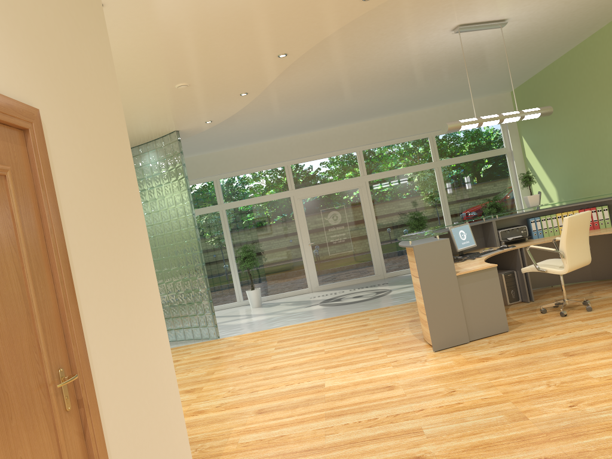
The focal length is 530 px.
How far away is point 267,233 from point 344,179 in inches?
83.1

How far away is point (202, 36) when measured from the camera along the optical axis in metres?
4.83

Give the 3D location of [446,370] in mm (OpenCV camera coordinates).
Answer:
(1224, 1230, 4631)

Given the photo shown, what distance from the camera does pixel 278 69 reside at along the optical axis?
20.4ft

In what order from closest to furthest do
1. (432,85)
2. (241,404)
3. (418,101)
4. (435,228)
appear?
1. (241,404)
2. (435,228)
3. (432,85)
4. (418,101)

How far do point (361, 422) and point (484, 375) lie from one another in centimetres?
117

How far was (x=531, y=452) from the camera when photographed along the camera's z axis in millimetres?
2934

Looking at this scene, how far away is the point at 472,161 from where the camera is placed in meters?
11.8

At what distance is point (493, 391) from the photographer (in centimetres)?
392

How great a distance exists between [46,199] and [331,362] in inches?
163

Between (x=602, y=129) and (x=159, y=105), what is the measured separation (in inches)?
264

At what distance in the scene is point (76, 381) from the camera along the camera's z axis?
6.52 feet

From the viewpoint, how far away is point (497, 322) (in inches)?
214

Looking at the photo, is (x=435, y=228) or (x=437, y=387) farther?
(x=435, y=228)

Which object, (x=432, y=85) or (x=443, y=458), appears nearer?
(x=443, y=458)

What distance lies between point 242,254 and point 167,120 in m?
4.21

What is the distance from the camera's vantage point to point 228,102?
23.9 ft

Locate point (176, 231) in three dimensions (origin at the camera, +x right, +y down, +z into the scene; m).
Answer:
(-2.11, 0.03, 8.66)

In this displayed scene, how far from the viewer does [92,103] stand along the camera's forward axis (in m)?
2.68

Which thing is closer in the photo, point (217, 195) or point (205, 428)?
point (205, 428)

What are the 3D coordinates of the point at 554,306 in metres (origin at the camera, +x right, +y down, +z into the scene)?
(2.87, 0.89, 6.13)

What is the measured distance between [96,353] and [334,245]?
387 inches

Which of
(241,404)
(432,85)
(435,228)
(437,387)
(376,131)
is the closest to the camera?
(437,387)
